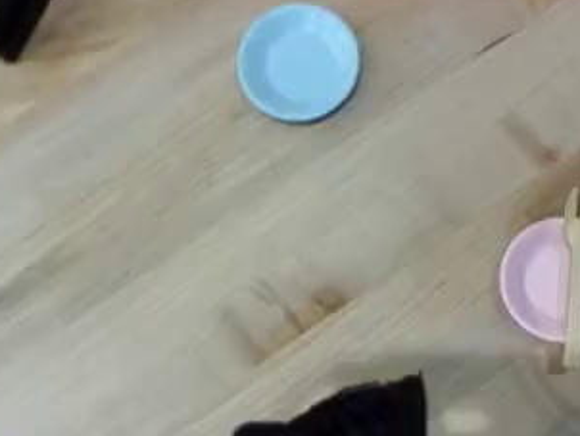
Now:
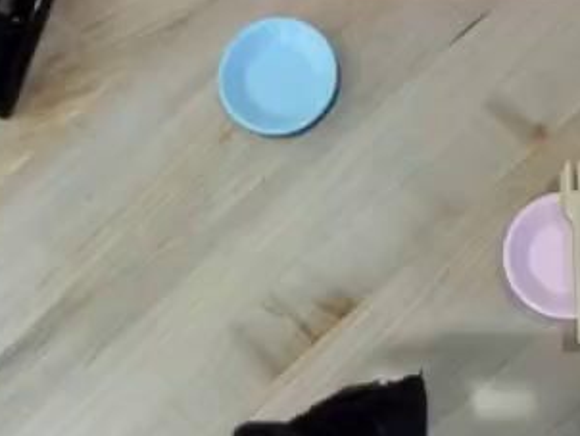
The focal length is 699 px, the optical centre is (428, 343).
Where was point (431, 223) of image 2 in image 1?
[433, 230]
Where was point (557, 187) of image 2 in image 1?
[562, 211]
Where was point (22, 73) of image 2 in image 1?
[35, 19]
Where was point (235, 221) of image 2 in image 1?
[236, 201]
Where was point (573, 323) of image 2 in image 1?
[560, 347]
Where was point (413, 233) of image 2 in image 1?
[415, 237]
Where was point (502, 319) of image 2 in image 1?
[491, 334]
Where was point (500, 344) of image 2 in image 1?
[487, 358]
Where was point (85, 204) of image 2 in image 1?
[83, 163]
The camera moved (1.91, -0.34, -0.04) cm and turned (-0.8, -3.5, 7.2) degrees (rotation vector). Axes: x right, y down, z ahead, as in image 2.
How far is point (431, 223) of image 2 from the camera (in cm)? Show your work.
Match in image 1: (433, 230)
Lens distortion: small
Without the rotation = (433, 230) rotated by (0.8, 3.5, -7.2) degrees = (461, 217)
Parallax in x = 461 - 431 = 30 px
Pixels from centre = 461 - 428 = 33 px
Depth = (focal length · move right - pixels from centre · move ahead) / parallax = (699 · 1.91 - 33 · (-0.04)) / 30 = (1335.09 - (-1.32)) / 30 = 1336.41 / 30 = 44.5 cm
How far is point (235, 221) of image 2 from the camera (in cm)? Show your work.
Match in image 1: (236, 201)
Lens distortion: small
Without the rotation = (236, 201) rotated by (0.8, 3.5, -7.2) degrees = (264, 215)
Parallax in x = 264 - 235 = 29 px
Pixels from centre = 264 - 428 = -164 px
Depth = (focal length · move right - pixels from centre · move ahead) / parallax = (699 · 1.91 - (-164) · (-0.04)) / 29 = (1335.09 - 6.56) / 29 = 1328.53 / 29 = 45.8 cm
